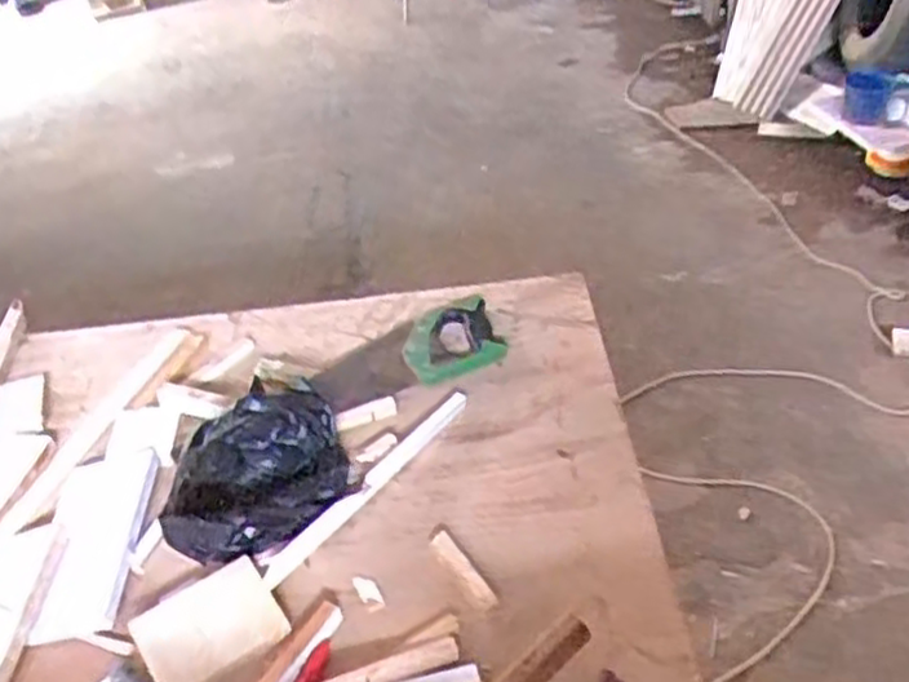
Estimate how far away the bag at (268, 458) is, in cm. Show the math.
Opposite edges: (173, 548), (330, 406)
Real size ≈ 22.5 cm
Apparent size = √((330 - 173)² + (548 - 406)²) = 212 px
Focal length ≈ 900 px
Depth = focal length · real size / apparent size = 900 · 22.5 / 212 = 95.5 cm
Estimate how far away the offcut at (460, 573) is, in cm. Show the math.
Opposite edges: (433, 533), (490, 608)
Real size ≈ 9.4 cm
Apparent size = √((490 - 433)² + (608 - 533)²) = 94 px
Depth = focal length · real size / apparent size = 900 · 9.4 / 94 = 90.0 cm
